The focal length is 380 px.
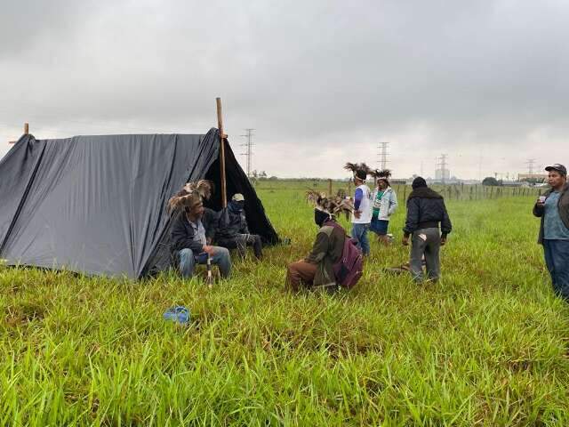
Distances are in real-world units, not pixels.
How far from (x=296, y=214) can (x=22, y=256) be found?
8186 millimetres

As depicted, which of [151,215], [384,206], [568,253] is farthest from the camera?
[384,206]

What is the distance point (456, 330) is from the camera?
339cm

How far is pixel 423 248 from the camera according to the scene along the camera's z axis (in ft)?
16.0

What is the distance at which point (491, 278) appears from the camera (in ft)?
17.3

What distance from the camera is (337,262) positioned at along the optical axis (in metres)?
4.09

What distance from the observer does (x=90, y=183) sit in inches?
212

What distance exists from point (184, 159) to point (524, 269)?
531 cm

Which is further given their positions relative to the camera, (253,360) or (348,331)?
(348,331)

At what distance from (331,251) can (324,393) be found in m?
1.87

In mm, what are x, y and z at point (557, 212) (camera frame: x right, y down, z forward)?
(2996, -15, 4176)

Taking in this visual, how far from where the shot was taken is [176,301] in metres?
3.69

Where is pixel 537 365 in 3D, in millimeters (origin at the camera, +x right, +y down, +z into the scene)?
(1890, 1133, 2848)

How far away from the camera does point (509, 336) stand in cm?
313

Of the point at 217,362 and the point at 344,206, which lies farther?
the point at 344,206

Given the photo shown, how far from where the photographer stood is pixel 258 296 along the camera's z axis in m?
3.85

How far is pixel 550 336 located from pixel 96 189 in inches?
216

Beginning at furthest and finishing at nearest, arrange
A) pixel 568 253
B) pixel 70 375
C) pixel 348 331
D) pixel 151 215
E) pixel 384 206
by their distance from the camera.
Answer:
pixel 384 206
pixel 151 215
pixel 568 253
pixel 348 331
pixel 70 375

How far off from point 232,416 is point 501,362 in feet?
6.62

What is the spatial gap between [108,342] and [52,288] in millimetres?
1598

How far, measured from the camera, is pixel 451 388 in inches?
93.1

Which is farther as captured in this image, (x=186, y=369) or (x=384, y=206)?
(x=384, y=206)

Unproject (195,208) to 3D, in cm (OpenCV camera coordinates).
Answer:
(-109, -6, 465)
